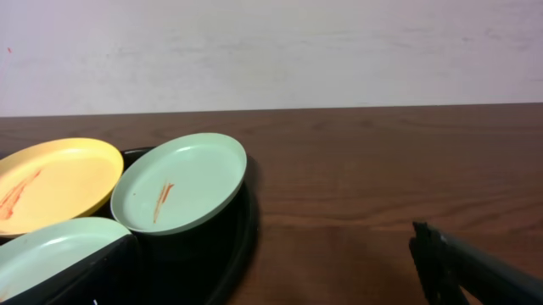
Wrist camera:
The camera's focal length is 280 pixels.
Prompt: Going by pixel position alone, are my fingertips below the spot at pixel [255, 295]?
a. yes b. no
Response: b

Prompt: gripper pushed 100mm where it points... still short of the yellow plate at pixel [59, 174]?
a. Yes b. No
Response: a

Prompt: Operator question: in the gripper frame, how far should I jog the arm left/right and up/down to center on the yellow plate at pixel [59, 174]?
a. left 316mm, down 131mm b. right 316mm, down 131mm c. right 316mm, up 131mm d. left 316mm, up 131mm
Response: a

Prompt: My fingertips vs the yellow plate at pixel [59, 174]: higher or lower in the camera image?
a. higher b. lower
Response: b

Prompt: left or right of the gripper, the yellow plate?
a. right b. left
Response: b

